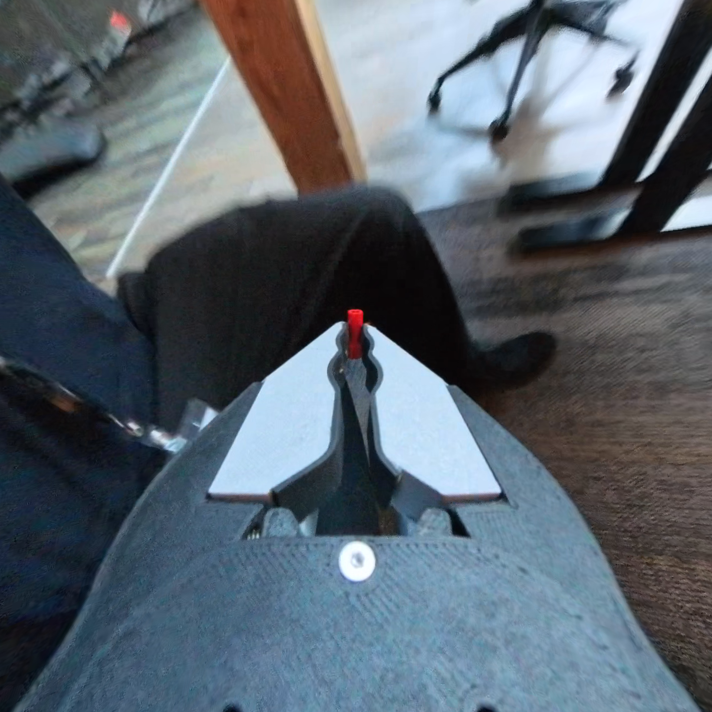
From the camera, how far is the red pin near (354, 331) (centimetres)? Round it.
Looks like 13 centimetres.

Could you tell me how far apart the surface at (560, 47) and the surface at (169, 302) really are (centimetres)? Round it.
Around 178 centimetres.

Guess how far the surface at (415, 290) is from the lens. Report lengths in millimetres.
Around 276 millimetres.

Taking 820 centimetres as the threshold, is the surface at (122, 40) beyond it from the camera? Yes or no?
no

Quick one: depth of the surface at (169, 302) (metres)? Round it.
It's 0.25 metres away.

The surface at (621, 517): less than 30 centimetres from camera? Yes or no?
no

